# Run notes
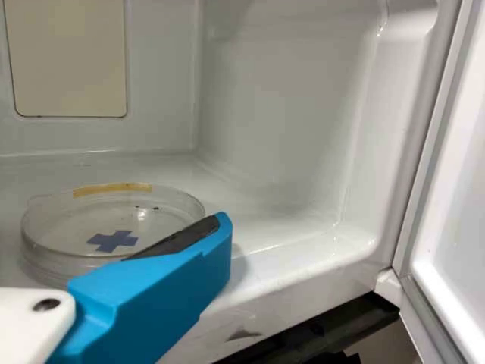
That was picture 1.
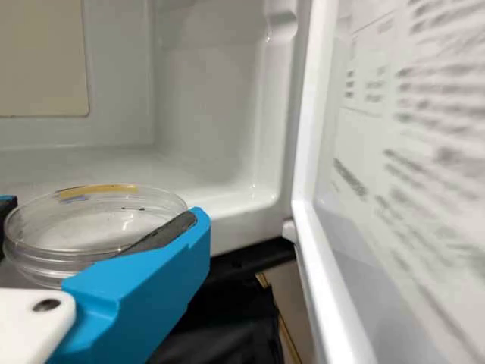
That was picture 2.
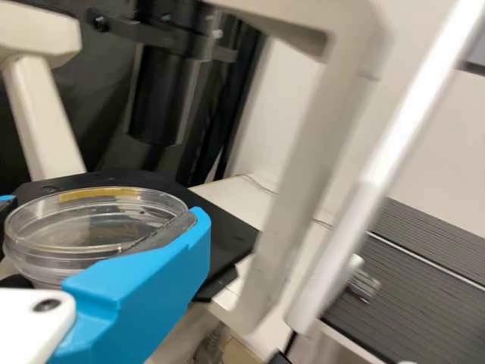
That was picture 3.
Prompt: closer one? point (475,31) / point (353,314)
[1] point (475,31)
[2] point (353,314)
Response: [1] point (475,31)

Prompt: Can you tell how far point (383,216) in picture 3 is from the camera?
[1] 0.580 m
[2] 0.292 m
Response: [1] 0.580 m

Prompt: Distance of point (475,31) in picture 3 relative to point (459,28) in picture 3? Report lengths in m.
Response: 0.010 m

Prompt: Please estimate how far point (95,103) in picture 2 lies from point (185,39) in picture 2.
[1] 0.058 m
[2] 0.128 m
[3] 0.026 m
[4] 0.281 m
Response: [2] 0.128 m

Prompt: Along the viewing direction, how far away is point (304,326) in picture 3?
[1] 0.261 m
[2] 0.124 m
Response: [1] 0.261 m

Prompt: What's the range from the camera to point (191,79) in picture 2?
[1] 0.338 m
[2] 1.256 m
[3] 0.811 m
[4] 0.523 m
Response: [1] 0.338 m

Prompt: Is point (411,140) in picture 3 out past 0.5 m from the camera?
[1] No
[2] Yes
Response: [1] No

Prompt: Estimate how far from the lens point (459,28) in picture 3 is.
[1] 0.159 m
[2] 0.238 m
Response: [2] 0.238 m

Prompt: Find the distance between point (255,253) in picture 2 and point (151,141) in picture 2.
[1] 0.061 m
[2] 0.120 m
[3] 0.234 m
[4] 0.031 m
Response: [3] 0.234 m

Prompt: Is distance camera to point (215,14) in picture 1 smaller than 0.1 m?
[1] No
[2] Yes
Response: [1] No

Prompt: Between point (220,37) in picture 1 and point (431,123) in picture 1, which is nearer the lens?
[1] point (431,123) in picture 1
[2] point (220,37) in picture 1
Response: [1] point (431,123) in picture 1

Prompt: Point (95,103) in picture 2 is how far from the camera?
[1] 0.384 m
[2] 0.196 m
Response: [1] 0.384 m

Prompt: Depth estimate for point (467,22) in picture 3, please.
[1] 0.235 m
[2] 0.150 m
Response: [1] 0.235 m

